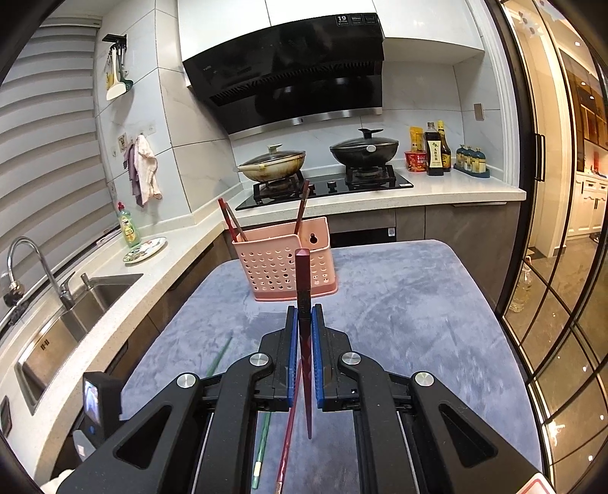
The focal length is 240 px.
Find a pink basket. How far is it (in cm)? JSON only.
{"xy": [266, 258], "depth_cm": 44.8}
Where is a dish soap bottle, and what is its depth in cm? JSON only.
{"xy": [132, 235], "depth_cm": 88.0}
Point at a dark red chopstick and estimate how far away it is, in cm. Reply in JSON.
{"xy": [285, 441], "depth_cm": 22.5}
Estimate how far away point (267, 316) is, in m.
0.457
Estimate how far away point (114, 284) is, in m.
0.591
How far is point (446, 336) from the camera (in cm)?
30.9
